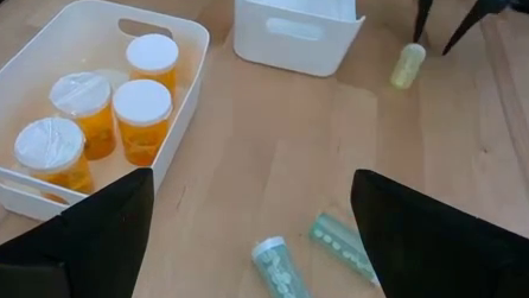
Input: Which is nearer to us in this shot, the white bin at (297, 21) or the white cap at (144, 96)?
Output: The white cap
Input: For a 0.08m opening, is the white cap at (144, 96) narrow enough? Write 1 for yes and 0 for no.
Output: 1
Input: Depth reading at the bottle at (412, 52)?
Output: 0.429m
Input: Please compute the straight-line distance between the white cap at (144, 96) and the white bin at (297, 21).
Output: 0.188m
